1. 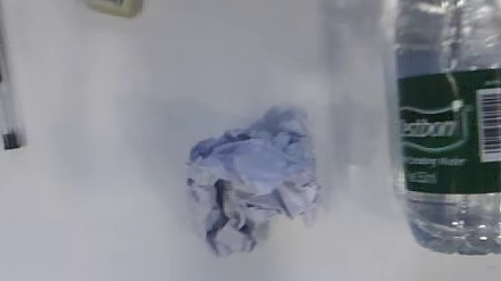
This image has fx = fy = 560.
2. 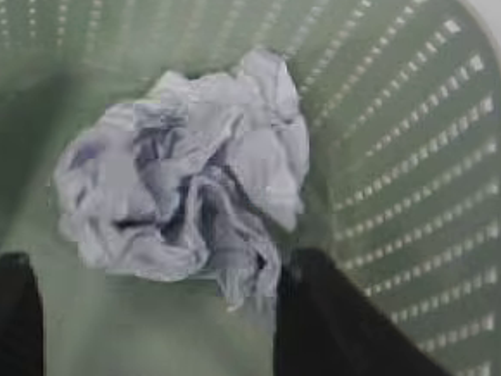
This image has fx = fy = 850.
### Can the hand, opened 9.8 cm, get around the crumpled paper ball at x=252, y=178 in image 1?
Yep

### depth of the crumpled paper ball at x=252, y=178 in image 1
Approximately 23.7 cm

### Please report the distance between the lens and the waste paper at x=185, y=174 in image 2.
Approximately 23.7 cm

